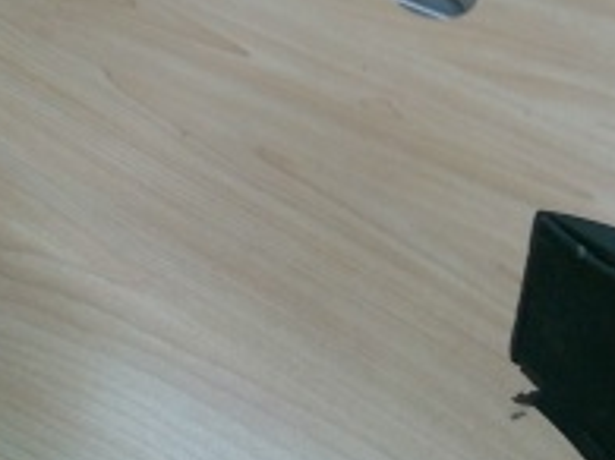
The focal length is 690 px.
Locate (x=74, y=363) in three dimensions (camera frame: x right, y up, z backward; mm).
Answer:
(-90, -52, -256)

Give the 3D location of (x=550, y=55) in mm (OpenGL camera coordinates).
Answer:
(125, 93, -389)

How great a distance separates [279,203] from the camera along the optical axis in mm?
311

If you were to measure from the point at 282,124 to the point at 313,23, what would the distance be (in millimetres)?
75

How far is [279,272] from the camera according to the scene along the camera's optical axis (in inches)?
11.51

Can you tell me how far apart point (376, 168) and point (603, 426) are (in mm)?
247

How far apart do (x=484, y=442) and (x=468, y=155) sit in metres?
0.13

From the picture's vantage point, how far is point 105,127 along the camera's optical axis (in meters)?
0.32

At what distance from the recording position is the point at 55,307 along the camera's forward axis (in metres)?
0.27

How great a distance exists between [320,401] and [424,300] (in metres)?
0.06

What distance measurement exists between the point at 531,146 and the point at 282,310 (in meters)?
0.15

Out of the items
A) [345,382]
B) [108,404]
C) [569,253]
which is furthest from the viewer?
[345,382]

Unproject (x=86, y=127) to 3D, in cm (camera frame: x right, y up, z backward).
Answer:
(-10.6, 4.9, -31.5)

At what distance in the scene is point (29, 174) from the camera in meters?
0.30

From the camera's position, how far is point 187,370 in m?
0.26

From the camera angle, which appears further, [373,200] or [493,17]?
[493,17]

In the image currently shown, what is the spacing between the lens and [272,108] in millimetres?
339

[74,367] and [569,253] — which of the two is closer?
[569,253]

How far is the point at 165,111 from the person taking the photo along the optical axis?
1.074 ft

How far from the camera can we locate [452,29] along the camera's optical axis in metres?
0.39

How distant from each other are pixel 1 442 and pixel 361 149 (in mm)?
204

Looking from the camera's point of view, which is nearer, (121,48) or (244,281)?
(244,281)

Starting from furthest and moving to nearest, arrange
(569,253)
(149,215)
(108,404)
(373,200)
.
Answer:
(373,200) → (149,215) → (108,404) → (569,253)
